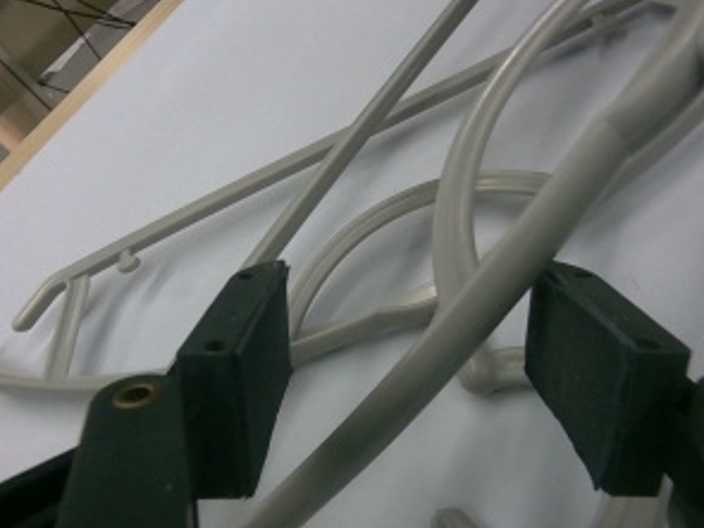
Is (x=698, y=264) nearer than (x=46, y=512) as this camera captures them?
No

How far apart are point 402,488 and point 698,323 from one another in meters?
0.095

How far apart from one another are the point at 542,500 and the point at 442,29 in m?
0.190

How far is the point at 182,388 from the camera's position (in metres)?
0.071

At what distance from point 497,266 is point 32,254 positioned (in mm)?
295

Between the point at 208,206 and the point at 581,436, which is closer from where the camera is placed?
the point at 581,436

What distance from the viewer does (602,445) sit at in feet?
0.245

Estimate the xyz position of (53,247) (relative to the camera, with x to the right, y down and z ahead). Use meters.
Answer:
(-0.165, -0.009, 0.289)

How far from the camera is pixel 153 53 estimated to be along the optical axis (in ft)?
1.287

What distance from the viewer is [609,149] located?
0.236ft

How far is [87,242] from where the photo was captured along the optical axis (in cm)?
27.9

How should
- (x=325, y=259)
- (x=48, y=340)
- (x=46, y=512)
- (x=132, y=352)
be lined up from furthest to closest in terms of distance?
(x=48, y=340) > (x=132, y=352) > (x=325, y=259) > (x=46, y=512)

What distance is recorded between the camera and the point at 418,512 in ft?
0.461

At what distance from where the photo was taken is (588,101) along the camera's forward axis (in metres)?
0.204

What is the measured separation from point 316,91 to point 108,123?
0.533 feet

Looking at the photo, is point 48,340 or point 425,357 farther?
point 48,340

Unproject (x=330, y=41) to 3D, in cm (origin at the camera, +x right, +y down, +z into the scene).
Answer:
(-1.3, -13.2, 30.6)

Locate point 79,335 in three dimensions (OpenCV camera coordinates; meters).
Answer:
(-0.123, 0.032, 0.237)

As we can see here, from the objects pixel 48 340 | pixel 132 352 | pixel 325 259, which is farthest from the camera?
pixel 48 340

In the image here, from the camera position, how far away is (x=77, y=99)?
0.451 m

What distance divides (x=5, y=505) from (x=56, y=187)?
0.312 meters

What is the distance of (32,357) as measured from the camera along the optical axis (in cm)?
24.1
